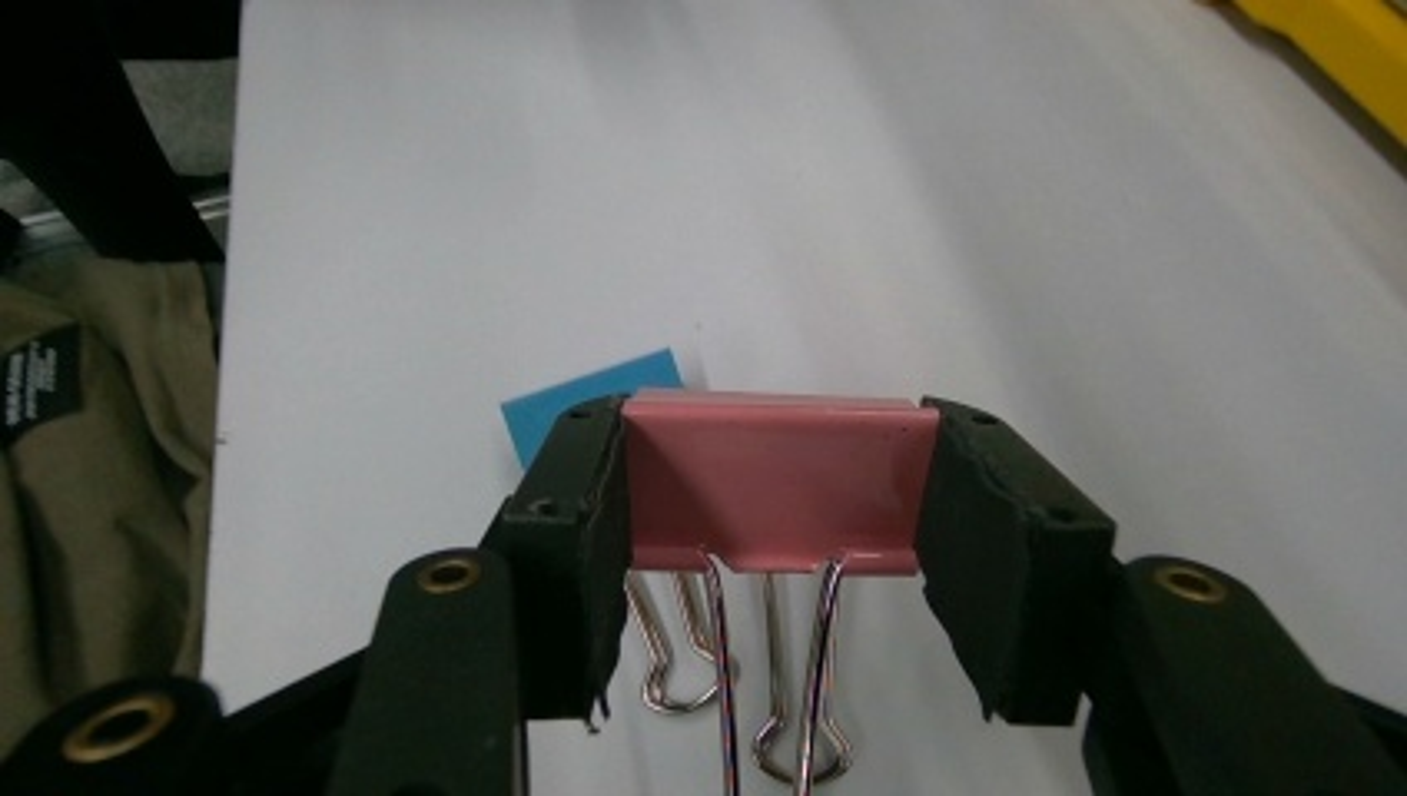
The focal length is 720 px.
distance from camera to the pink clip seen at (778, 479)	8.1 cm
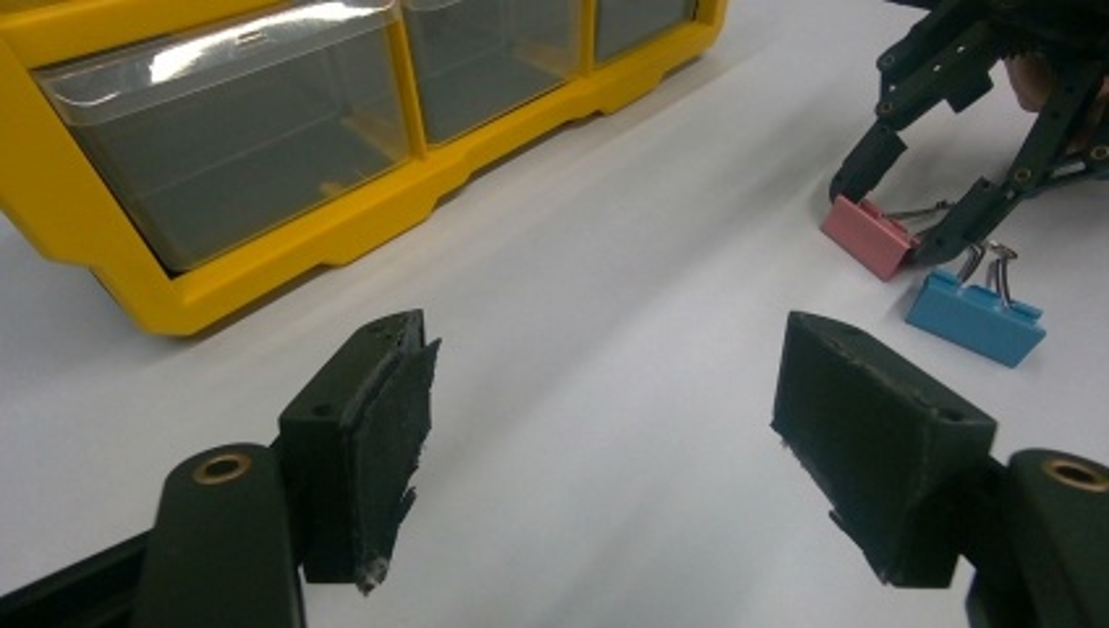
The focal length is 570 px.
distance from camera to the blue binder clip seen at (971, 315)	21.9 cm
